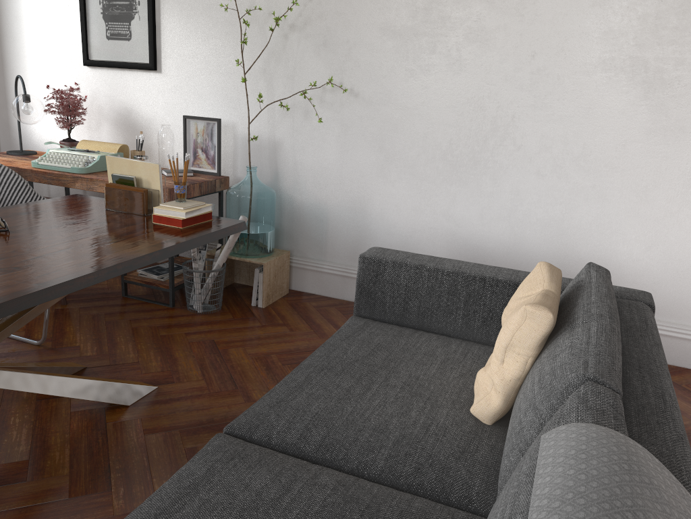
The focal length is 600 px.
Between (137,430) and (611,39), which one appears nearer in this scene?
(137,430)

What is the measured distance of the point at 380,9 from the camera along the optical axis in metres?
3.48

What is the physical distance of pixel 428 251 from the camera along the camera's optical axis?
12.3 ft

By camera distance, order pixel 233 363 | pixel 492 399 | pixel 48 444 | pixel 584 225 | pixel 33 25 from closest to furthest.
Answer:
pixel 492 399 → pixel 48 444 → pixel 233 363 → pixel 584 225 → pixel 33 25

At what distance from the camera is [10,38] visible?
15.0 feet

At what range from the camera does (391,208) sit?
3771 millimetres

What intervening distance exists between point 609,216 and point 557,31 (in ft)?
3.39

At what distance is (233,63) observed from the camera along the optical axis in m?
3.92

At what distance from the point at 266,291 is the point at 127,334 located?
892 mm

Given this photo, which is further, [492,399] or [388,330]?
[388,330]

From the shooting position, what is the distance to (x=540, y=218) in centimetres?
345

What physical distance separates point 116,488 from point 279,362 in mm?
1131

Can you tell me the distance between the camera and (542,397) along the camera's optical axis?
1518mm

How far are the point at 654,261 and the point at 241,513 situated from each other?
109 inches

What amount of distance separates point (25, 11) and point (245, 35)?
6.87ft

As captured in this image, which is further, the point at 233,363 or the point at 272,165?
the point at 272,165

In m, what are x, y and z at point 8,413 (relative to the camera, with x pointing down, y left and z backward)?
(0.58, 1.38, -2.46)

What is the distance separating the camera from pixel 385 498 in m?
1.53

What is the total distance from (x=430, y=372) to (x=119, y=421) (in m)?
1.29

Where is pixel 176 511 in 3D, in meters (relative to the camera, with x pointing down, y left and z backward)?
(0.56, 0.40, -1.41)

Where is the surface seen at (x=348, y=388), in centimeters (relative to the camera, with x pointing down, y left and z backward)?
(39, -1, -203)

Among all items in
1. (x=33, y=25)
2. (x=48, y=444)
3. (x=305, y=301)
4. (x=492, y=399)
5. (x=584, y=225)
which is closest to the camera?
(x=492, y=399)

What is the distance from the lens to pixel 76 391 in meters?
2.39
